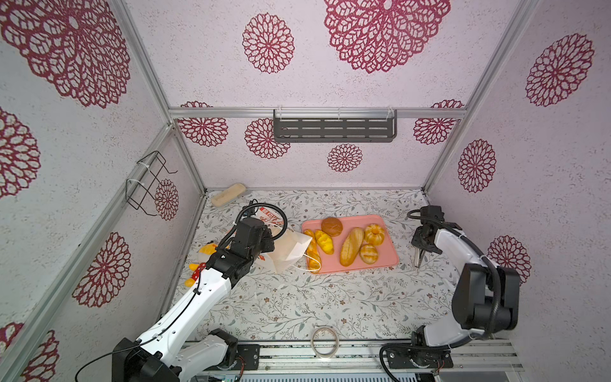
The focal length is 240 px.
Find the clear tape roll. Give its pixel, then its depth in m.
(336, 336), 0.780 m
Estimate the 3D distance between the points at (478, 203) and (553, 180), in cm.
28.5
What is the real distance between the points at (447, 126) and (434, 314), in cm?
77.4
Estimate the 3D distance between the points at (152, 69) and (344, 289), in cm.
105.4
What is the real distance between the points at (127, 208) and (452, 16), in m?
1.149
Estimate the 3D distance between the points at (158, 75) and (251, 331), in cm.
96.6
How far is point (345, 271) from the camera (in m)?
0.957
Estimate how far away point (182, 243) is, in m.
1.090
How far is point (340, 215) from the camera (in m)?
1.137
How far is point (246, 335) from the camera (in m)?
0.803
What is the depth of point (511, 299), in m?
0.457
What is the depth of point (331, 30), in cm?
75.2
